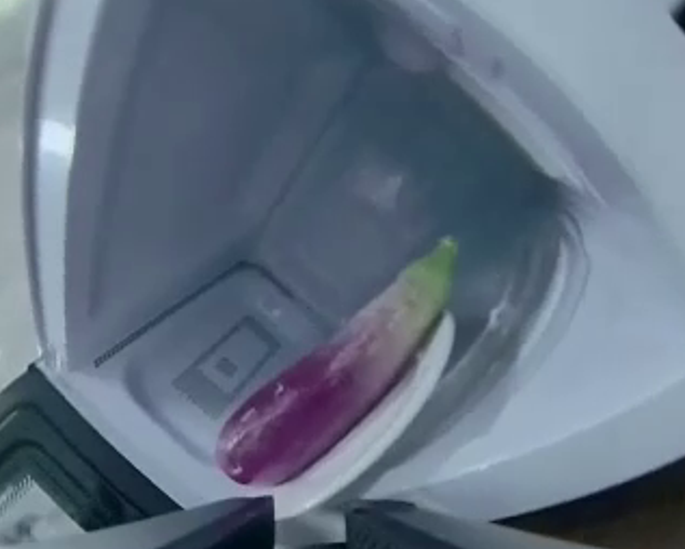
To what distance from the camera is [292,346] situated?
37.3 centimetres

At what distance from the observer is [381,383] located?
141 millimetres

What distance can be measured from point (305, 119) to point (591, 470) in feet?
0.99

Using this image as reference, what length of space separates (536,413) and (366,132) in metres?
0.28

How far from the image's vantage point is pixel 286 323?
384 millimetres

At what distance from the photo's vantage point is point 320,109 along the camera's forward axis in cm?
28.0

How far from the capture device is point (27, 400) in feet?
0.52

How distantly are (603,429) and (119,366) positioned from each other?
0.29m

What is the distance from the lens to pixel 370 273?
37.4 centimetres

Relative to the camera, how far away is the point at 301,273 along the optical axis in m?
0.40

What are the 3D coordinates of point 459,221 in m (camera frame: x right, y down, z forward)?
(0.113, -0.053, 0.316)

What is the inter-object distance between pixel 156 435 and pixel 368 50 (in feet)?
1.10

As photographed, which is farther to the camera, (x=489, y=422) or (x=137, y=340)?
(x=137, y=340)

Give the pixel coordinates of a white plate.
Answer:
[411,407]

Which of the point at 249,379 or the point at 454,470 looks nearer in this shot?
the point at 454,470

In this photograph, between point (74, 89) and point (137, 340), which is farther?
point (137, 340)

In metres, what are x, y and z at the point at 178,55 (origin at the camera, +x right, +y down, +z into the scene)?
(-0.057, -0.083, 0.104)

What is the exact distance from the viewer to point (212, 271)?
1.073ft
